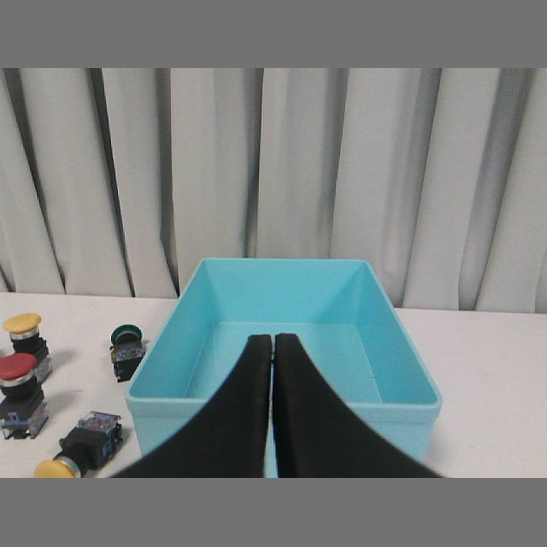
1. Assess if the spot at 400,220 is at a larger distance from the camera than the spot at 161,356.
yes
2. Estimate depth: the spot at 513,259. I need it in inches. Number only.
24.8
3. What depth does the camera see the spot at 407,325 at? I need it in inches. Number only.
24.8
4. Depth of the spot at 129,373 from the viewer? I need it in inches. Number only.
19.6
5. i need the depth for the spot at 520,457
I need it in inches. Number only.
15.6
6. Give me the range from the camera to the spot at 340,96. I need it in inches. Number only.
23.1
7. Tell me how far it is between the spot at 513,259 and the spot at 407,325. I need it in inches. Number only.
7.2
